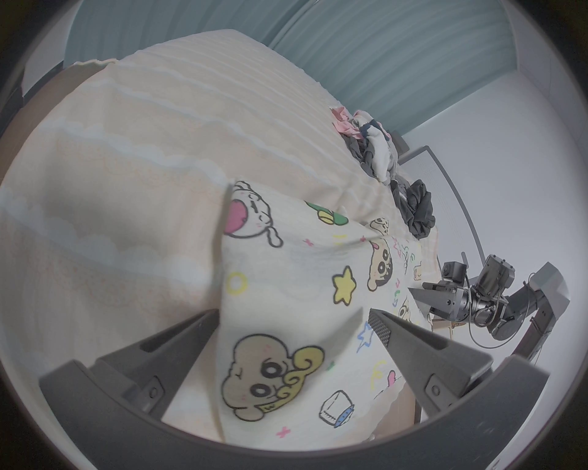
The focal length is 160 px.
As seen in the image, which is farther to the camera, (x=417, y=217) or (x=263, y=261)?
(x=417, y=217)

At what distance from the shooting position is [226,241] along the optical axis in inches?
2.99

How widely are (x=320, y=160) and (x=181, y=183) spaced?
214mm

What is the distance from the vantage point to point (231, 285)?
0.07 metres

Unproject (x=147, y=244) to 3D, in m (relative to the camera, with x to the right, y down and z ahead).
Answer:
(-0.084, 0.005, 0.071)

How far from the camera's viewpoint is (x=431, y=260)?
31.68 inches

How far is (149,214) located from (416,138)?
7.603 feet

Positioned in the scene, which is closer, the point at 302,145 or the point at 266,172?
the point at 266,172

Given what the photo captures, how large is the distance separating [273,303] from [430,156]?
2.10m

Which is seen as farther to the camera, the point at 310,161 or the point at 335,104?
the point at 335,104

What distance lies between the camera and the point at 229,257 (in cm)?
7.1

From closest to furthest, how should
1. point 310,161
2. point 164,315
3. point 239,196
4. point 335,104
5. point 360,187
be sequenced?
point 164,315
point 239,196
point 310,161
point 360,187
point 335,104

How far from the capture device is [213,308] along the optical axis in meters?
0.08

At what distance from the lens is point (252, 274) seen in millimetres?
72

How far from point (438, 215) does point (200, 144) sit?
1811 mm

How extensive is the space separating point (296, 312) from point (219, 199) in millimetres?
96

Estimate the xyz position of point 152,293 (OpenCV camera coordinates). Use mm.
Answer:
(-75, 31, 64)

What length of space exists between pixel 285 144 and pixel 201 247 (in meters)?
0.18

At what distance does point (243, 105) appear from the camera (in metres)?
0.18

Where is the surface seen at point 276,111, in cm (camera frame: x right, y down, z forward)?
(-3.0, -21.2, 22.9)

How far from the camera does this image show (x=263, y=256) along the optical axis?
7.7 cm

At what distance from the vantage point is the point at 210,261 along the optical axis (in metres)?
0.09

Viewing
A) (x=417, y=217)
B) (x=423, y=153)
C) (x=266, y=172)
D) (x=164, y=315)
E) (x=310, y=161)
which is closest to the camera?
(x=164, y=315)
